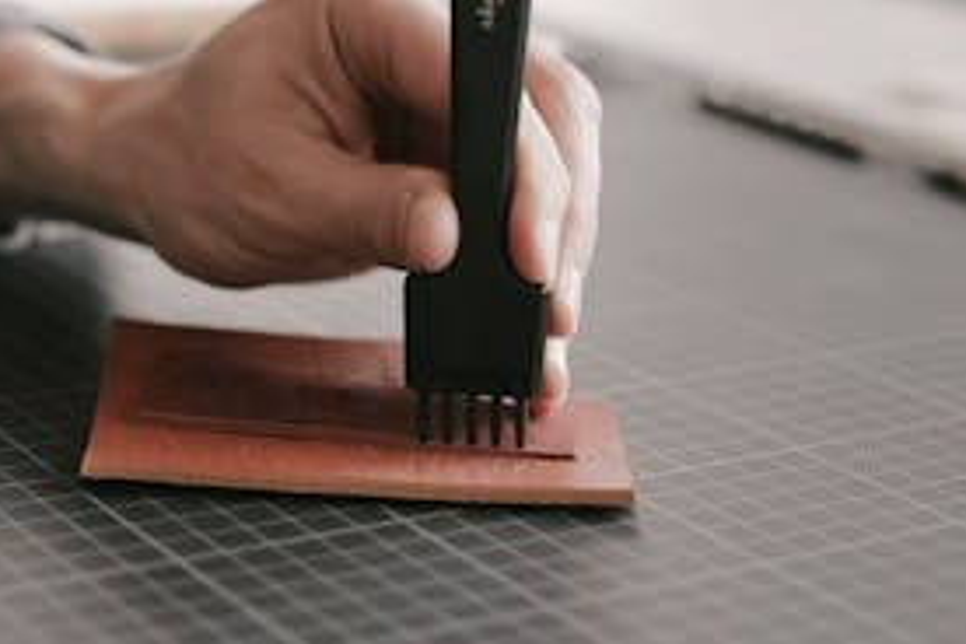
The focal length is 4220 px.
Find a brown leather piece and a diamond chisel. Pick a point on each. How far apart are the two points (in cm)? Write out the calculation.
Brown leather piece: at (320, 425), depth: about 84.6 cm
Diamond chisel: at (484, 134), depth: about 82.2 cm
Difference in the image plane: about 6.6 cm
Depth difference = 84.6 - 82.2 = 2.4 cm
Total distance = sqrt(difference in the image plane^2 + depth difference^2) = sqrt(6.6^2 + 2.4^2) = 7.0 cm
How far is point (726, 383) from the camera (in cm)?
89.8
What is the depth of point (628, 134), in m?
1.117
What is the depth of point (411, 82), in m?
0.856
